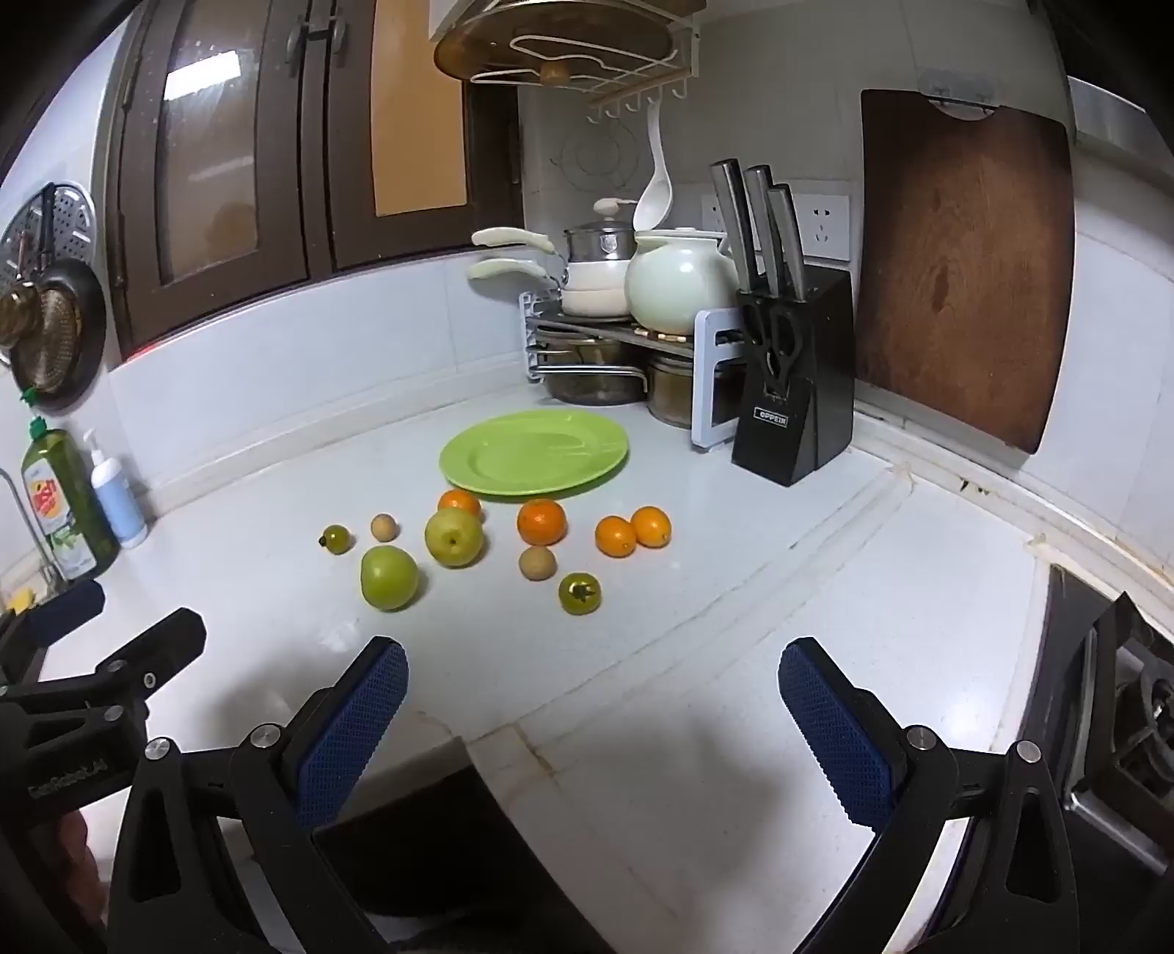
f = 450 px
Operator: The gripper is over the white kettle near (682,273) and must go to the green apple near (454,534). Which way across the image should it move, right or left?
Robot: left
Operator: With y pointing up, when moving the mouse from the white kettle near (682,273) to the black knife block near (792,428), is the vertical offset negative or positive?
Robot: negative
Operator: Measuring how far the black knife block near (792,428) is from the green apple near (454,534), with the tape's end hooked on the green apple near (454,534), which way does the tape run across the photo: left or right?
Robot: right
